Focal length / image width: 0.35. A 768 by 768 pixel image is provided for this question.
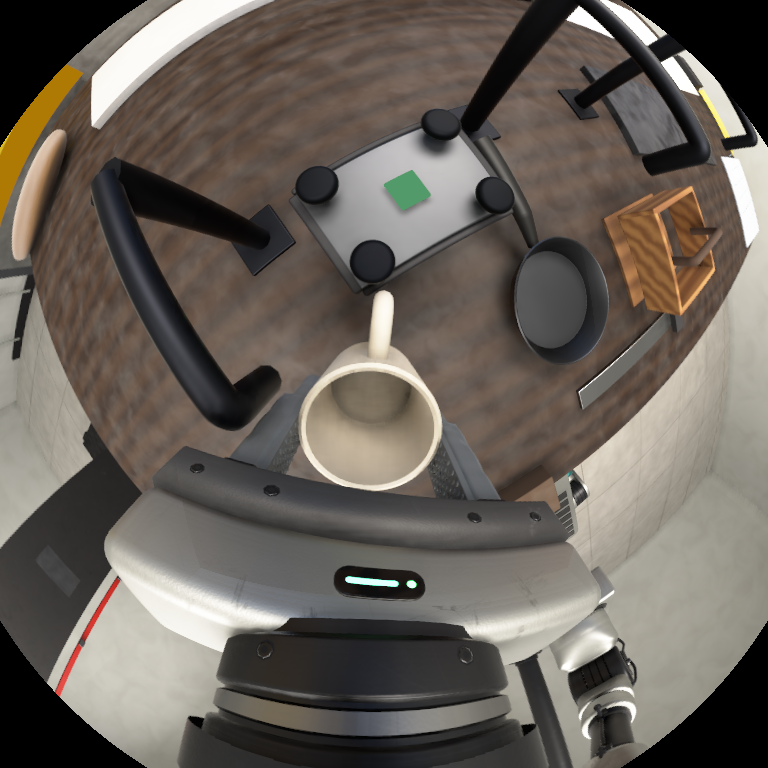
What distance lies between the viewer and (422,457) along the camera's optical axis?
14.8cm

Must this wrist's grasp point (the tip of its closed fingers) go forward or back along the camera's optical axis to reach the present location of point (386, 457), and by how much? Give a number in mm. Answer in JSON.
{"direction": "back", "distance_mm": 33}

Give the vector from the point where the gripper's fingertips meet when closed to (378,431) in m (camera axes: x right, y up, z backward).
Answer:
(0.007, -0.025, -0.004)

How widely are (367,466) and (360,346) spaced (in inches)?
3.17

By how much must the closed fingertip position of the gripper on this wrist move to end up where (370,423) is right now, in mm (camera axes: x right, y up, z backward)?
(0, -20, -17)

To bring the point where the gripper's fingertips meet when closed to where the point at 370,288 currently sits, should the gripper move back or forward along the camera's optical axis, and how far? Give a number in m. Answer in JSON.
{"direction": "back", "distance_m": 0.048}

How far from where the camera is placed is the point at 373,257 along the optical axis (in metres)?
0.138

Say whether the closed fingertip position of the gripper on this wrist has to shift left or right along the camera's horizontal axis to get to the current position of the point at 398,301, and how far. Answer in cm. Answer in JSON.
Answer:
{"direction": "right", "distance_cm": 2.7}

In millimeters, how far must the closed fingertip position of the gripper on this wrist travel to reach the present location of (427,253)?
114

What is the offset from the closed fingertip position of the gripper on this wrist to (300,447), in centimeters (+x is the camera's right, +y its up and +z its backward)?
(-9.5, -6.8, -12.1)

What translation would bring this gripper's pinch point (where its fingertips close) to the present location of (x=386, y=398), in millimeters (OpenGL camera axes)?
(13, 1, -11)

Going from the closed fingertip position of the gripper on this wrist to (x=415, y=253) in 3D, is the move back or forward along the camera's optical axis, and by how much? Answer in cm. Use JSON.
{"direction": "back", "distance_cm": 5.4}

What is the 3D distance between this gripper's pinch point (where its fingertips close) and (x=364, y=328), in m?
0.106

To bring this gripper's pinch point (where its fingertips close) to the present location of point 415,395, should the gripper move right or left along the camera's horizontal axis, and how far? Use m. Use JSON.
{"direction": "right", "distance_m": 0.034}

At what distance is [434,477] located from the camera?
0.450 ft

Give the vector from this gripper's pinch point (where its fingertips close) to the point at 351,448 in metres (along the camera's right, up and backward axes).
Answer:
(-0.011, -0.032, 0.025)

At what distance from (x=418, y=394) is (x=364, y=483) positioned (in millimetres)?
70

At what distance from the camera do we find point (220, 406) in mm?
78

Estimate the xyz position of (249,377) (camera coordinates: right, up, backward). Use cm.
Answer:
(-5.5, 0.3, -10.3)

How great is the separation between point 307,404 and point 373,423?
0.100 m
